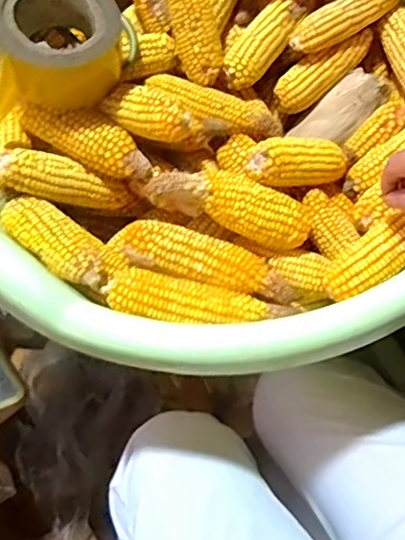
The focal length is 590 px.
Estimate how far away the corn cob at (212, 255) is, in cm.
53.9
